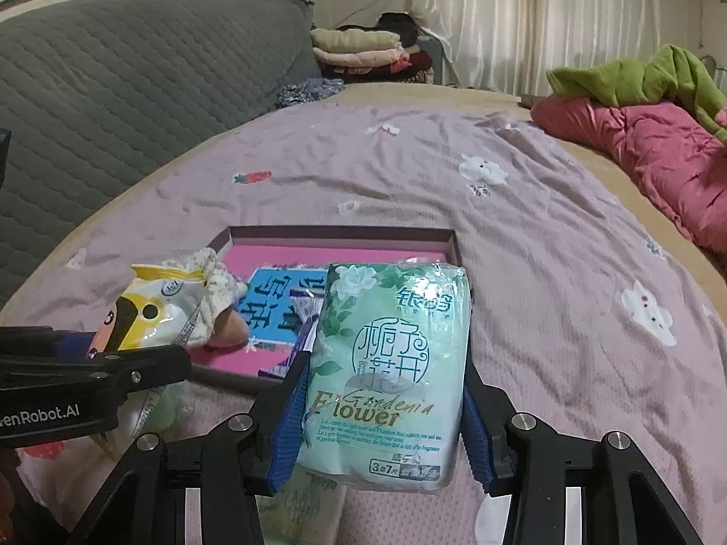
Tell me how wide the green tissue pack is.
approx. 4.9 centimeters
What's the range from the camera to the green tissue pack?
approx. 9.7 centimeters
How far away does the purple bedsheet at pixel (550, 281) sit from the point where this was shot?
approx. 33.9 centimeters
